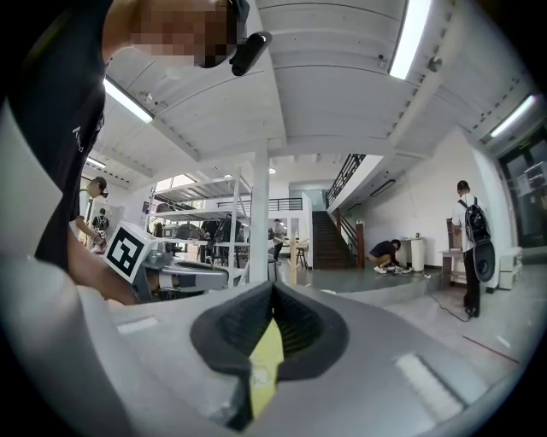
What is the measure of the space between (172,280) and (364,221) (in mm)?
6443

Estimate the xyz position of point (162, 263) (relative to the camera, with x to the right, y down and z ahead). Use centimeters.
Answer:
(-18.4, 7.6, 16.6)

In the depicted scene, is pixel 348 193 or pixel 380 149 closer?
pixel 380 149

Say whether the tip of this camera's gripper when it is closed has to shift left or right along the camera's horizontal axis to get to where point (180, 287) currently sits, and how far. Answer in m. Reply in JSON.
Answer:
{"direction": "left", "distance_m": 0.141}

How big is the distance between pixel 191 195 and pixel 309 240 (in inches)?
127.70

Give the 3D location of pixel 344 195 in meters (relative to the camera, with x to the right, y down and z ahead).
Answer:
(2.741, -0.835, 4.661)

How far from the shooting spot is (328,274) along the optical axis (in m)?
3.086

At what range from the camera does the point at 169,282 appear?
0.155m

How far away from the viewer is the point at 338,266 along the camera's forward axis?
3.710m

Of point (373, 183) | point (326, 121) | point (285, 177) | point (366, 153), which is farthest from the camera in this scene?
point (285, 177)

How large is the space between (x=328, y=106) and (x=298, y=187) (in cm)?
698.8

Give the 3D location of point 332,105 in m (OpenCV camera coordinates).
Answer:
(0.872, -1.682, 1.481)

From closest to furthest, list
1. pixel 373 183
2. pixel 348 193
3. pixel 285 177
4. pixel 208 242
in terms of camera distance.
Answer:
pixel 208 242, pixel 373 183, pixel 348 193, pixel 285 177

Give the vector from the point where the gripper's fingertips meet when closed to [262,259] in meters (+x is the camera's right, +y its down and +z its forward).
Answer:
(-0.179, 0.601, 1.845)

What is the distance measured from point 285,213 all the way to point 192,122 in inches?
232.46

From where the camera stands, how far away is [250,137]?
2241 mm

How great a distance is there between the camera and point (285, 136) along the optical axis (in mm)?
1953

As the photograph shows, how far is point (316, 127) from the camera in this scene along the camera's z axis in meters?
1.954

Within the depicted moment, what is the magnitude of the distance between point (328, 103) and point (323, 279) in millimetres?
3389

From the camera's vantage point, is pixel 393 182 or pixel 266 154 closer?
pixel 266 154

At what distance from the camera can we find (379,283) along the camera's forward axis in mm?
1920

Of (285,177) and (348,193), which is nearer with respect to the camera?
(348,193)

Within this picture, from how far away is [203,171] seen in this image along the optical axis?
21.854 ft

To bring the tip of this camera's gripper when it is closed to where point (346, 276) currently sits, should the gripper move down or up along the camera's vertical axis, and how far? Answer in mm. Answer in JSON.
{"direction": "down", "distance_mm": 1394}

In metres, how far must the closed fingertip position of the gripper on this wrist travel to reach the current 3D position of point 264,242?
1.937

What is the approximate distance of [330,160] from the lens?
8.045m

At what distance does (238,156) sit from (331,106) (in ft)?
6.125
